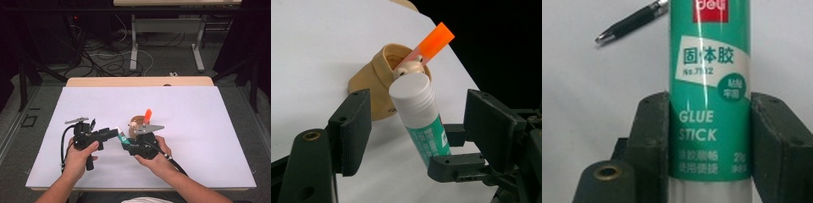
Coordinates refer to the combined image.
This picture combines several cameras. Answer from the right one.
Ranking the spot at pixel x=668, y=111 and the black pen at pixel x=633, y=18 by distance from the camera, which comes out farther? The black pen at pixel x=633, y=18.
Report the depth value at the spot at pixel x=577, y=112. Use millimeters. 238 mm.
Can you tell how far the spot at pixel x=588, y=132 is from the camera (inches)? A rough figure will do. 9 in.
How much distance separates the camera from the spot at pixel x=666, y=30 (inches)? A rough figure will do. 11 in.
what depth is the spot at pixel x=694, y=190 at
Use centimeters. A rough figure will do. 8 cm.
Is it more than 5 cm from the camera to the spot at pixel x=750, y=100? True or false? True.
